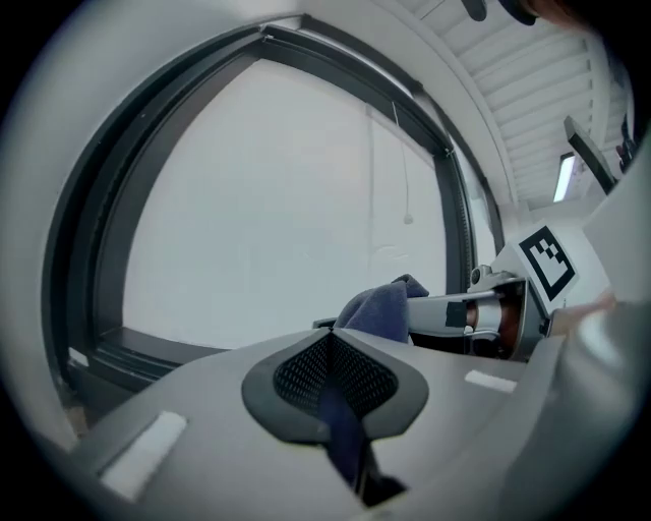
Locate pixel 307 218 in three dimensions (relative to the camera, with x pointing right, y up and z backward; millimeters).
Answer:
(-39, 67, -263)

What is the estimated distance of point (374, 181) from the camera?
0.357 metres

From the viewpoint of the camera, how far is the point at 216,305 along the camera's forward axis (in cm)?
18.4

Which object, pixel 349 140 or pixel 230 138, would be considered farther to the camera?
pixel 349 140

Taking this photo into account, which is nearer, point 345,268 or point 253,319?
point 253,319

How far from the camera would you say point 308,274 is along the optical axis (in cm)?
25.3

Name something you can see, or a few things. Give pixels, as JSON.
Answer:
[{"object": "cloth", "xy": [345, 432]}]

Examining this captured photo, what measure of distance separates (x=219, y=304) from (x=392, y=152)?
0.590m

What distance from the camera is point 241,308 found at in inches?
7.86

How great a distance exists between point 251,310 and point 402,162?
58.1cm

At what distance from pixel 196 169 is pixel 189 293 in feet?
0.639

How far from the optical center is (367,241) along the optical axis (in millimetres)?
321

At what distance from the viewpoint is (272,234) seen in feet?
0.763

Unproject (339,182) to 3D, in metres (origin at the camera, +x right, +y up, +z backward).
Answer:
(0.020, 0.155, -0.305)

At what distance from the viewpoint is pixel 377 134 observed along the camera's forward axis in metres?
0.401

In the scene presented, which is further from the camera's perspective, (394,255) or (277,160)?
(394,255)

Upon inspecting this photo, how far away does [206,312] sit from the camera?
176mm

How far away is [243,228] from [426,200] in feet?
1.855
